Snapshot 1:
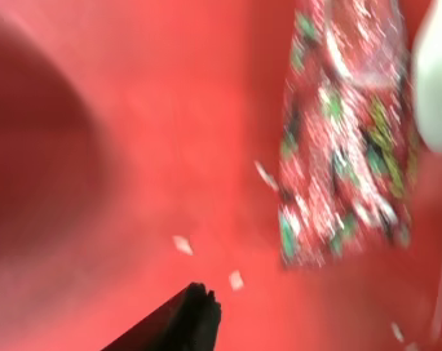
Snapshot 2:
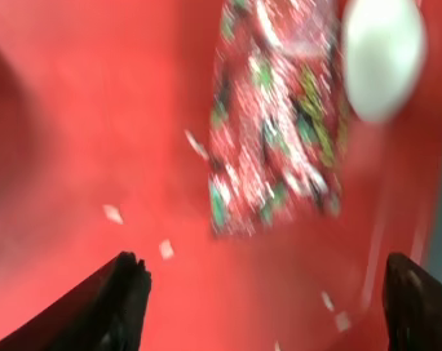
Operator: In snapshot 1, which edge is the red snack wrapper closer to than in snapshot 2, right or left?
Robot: right
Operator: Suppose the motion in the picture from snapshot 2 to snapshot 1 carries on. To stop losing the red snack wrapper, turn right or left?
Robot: right
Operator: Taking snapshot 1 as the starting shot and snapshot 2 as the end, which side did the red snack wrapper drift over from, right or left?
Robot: right
